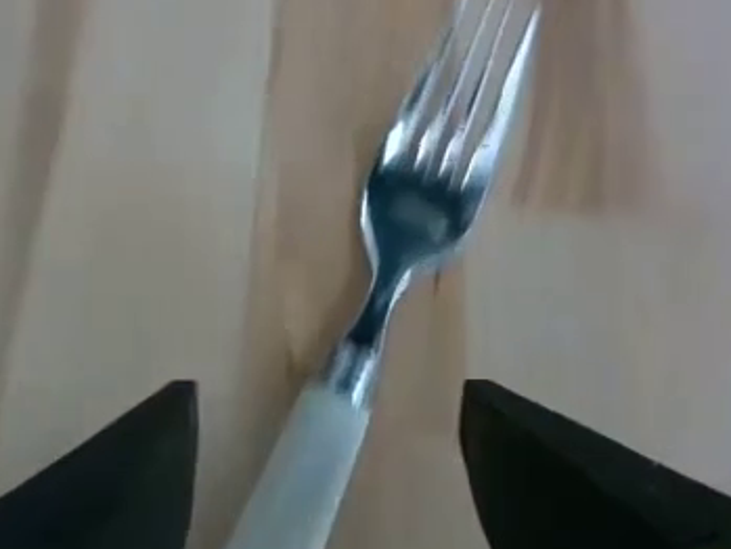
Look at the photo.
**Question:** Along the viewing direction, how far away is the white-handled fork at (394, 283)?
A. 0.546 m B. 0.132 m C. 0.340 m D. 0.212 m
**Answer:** B

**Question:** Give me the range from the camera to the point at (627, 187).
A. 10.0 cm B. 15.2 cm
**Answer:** B

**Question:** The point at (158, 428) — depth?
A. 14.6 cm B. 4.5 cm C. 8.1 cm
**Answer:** C

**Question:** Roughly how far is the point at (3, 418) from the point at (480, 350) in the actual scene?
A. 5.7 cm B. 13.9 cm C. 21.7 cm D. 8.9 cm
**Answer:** D

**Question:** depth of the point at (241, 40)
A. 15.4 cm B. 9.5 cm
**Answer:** A

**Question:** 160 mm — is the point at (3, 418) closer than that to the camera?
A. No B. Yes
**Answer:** B

